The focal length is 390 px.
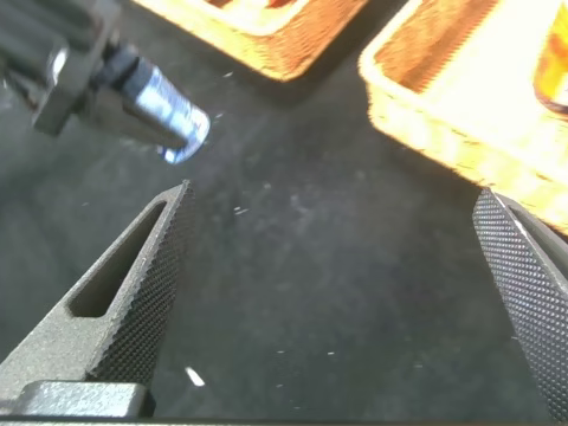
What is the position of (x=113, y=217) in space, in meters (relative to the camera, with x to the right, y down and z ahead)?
(-0.182, 0.004, 0.421)

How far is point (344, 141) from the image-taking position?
36.6cm

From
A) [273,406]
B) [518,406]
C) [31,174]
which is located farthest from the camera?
[31,174]

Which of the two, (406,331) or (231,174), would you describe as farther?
(231,174)

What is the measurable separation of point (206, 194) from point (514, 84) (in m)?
0.30

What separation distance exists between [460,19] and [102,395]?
0.43 metres

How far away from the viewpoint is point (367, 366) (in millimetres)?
282

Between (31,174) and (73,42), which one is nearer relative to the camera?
(73,42)

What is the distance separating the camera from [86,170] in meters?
0.46

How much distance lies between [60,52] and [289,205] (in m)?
0.20

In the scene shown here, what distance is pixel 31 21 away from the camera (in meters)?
0.24

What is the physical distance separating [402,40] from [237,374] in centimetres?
31.3

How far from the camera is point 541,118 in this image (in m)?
0.31

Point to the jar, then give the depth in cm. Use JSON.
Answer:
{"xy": [167, 113], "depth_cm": 29.5}

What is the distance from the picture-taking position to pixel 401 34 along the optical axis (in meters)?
0.32

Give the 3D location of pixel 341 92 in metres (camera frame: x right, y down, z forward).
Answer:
(0.059, -0.123, 0.391)

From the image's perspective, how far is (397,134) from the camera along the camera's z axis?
34.0 centimetres

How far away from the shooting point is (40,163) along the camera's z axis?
493 mm
